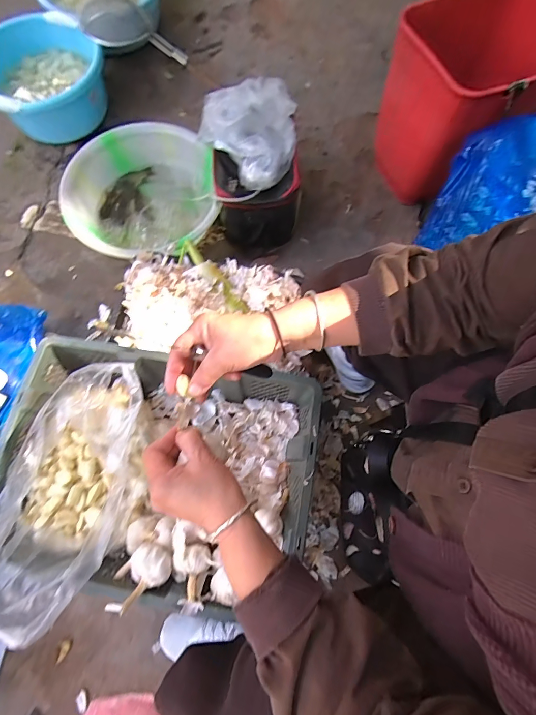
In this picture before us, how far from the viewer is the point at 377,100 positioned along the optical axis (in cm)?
120.2

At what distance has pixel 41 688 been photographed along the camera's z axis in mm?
669

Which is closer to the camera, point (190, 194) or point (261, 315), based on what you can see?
point (261, 315)

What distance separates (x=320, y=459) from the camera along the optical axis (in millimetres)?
768

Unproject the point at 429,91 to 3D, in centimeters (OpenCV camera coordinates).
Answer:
(33.6, -55.2, 72.4)

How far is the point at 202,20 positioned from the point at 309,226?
0.90 meters

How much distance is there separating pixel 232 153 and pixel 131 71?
639mm

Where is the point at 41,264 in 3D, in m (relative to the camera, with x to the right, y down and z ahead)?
(-0.607, -0.251, 0.937)

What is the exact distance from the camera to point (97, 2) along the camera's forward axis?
96.7 centimetres

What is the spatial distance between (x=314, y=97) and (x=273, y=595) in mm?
1517

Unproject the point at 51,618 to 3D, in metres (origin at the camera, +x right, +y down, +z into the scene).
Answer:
(-0.265, 0.320, 0.428)

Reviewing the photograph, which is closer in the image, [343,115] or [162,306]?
[162,306]

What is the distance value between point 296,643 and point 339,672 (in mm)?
37

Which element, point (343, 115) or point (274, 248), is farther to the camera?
point (343, 115)

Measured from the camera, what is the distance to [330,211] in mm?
971

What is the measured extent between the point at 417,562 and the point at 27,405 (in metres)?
0.58

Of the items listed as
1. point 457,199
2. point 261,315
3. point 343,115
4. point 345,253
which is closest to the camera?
point 261,315

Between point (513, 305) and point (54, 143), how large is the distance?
1.28m

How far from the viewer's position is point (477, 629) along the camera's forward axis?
20.8 centimetres

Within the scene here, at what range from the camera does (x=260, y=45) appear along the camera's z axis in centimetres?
120.1

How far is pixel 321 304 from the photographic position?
13.45 inches

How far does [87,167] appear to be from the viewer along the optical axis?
87.9cm

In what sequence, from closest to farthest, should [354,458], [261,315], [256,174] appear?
[261,315]
[354,458]
[256,174]
